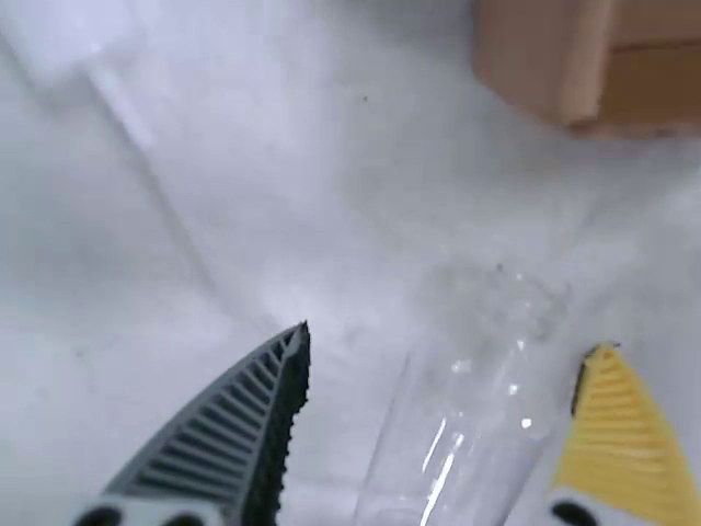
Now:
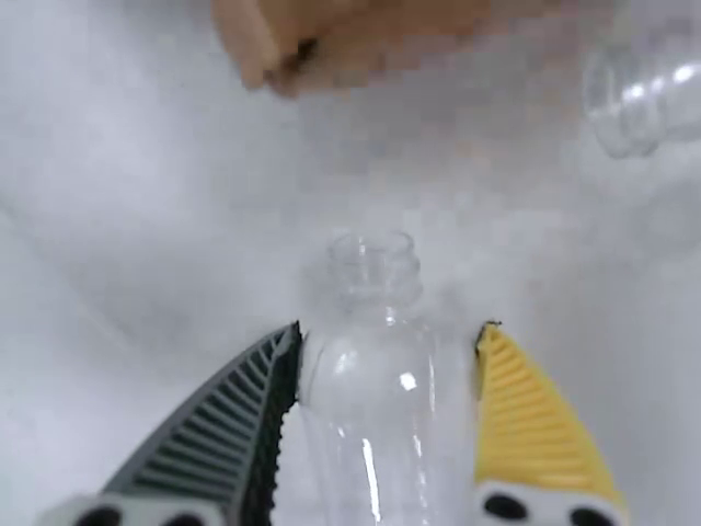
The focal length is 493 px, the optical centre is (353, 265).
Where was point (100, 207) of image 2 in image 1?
[240, 165]
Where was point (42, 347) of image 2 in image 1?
[120, 280]
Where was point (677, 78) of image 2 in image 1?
out of view
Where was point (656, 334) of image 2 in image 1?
[669, 401]
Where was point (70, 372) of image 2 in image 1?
[139, 310]
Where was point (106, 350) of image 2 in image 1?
[185, 298]
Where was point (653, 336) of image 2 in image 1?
[665, 403]
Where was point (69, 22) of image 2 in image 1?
out of view
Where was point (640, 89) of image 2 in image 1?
out of view
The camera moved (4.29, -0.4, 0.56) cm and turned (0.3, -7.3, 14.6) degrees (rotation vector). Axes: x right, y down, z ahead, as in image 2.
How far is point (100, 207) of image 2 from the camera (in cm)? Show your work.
Match in image 1: (240, 165)
Lens distortion: small
With the camera's turn undone = (240, 165) rotated by (-0.3, 7.3, -14.6) degrees = (283, 193)
Disparity in x = 283 - 100 = 183 px
Pixels from centre = 283 - 353 = -70 px
Depth = (focal length · move right - pixels from centre · move ahead) / disparity = (493 · 4.29 - (-70) · 0.56) / 183 = (2114.97 - (-39.2)) / 183 = 2154.17 / 183 = 11.8 cm
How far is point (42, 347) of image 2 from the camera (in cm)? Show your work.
Match in image 1: (120, 280)
Lens distortion: small
With the camera's turn undone = (120, 280) rotated by (-0.3, 7.3, -14.6) degrees = (203, 330)
Disparity in x = 203 - 42 = 161 px
Pixels from centre = 203 - 353 = -150 px
Depth = (focal length · move right - pixels from centre · move ahead) / disparity = (493 · 4.29 - (-150) · 0.56) / 161 = (2114.97 - (-84)) / 161 = 2198.97 / 161 = 13.7 cm
